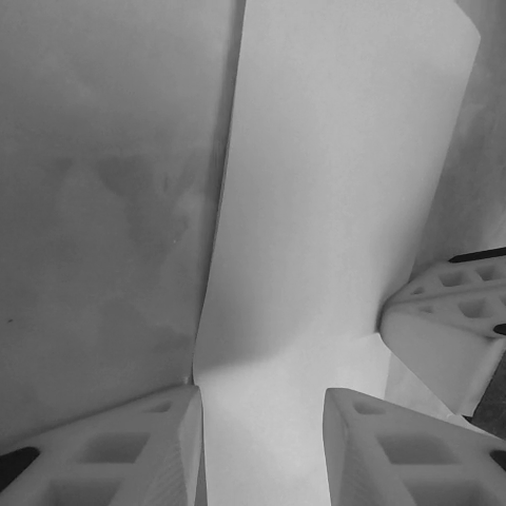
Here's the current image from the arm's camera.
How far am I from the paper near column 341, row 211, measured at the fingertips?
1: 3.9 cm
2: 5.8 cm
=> 2
